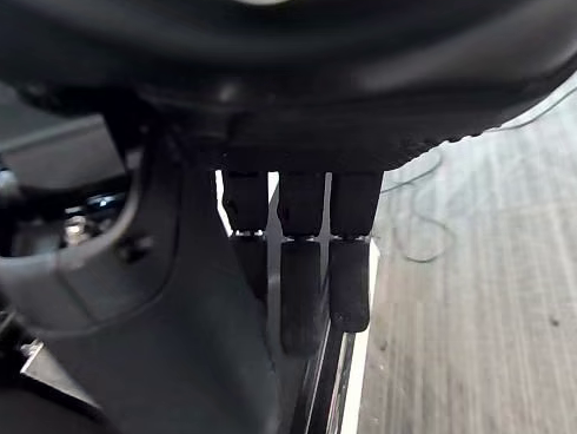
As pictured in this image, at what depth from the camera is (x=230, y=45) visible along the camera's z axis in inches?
1.99

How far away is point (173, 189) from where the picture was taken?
0.201 ft

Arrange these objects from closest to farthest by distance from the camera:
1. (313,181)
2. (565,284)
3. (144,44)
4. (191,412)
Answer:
(144,44), (191,412), (313,181), (565,284)

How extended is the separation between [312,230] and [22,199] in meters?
0.10

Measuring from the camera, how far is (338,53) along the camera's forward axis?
5.3 centimetres

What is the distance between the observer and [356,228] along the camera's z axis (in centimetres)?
13.9

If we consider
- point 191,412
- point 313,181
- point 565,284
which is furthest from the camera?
point 565,284

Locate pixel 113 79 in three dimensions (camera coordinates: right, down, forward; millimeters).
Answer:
(-26, -20, 52)

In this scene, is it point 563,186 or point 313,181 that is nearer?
point 313,181

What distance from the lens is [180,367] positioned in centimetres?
6.8

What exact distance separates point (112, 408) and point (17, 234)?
0.126 feet

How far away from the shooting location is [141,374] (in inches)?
2.51

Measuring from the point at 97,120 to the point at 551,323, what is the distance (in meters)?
0.72

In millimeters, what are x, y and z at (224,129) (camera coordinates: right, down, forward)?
(-11, -15, 63)

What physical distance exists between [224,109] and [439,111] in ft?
0.12

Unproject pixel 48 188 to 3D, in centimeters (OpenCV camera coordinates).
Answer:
(-3.7, -0.4, 5.3)

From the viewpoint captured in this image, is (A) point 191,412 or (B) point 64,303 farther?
(A) point 191,412

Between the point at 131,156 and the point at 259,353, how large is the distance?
60mm

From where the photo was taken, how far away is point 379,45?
0.175 feet

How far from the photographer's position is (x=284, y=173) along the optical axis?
0.375 feet

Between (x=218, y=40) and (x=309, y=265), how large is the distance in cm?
10.2

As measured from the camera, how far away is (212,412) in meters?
0.08

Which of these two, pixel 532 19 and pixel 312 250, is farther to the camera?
pixel 312 250
